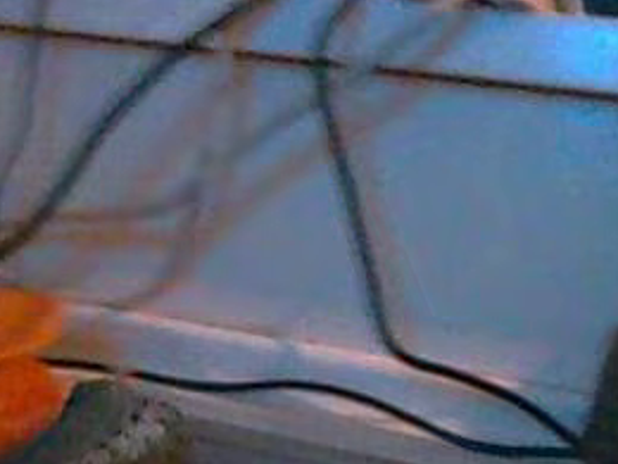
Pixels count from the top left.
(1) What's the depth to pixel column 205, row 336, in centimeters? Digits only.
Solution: 56.2
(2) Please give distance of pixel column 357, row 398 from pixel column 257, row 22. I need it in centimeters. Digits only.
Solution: 20.8
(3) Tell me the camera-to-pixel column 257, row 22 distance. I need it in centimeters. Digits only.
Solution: 51.9
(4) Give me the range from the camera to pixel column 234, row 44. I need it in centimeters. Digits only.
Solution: 52.5
